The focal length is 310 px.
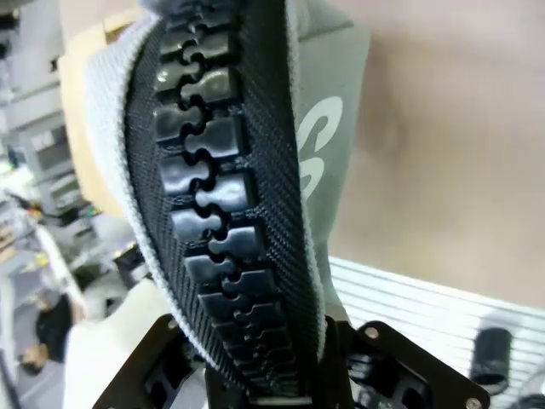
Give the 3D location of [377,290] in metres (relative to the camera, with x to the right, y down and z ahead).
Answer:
(0.186, 0.140, 0.516)

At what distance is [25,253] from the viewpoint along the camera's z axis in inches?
76.09

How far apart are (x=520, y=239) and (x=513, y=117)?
0.368 ft

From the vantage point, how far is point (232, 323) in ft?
0.209

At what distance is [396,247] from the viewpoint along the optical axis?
0.296m

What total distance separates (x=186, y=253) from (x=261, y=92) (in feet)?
0.107

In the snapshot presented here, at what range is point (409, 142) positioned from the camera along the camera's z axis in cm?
24.1

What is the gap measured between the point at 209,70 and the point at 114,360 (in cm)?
47.4

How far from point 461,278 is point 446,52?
214mm

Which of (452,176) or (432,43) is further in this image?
(452,176)

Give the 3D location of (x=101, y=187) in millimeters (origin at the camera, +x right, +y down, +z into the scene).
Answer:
(-240, -33, 392)

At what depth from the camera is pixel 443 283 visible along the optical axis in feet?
0.933

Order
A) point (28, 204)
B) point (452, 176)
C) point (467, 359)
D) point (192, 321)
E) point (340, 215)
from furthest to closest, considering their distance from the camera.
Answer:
point (28, 204) → point (467, 359) → point (340, 215) → point (452, 176) → point (192, 321)

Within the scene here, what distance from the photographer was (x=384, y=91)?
232 millimetres

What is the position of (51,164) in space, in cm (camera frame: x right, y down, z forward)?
(-136.3, -28.7, 156.7)

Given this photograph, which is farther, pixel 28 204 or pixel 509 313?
pixel 28 204

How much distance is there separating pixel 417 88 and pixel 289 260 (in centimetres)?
21.9

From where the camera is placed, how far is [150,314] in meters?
0.466

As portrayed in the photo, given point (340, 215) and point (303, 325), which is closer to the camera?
point (303, 325)

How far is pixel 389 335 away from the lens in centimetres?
9.4

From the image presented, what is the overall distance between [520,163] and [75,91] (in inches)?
19.65

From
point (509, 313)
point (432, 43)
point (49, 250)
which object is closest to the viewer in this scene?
point (432, 43)

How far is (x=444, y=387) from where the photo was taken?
0.228 feet
